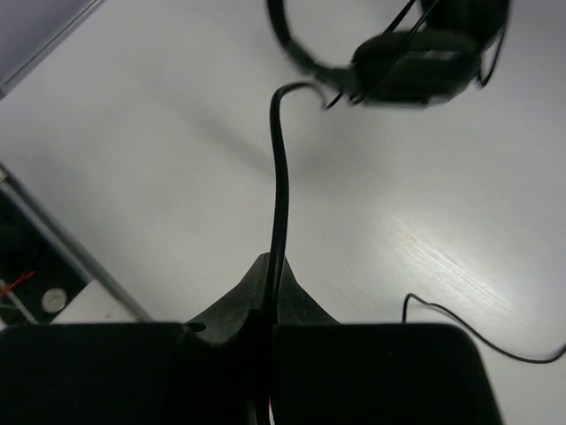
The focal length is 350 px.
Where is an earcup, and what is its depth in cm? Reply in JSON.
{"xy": [476, 18], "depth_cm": 23.7}
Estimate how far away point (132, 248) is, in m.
0.44
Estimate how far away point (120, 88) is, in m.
0.49
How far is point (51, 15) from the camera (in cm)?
54.8
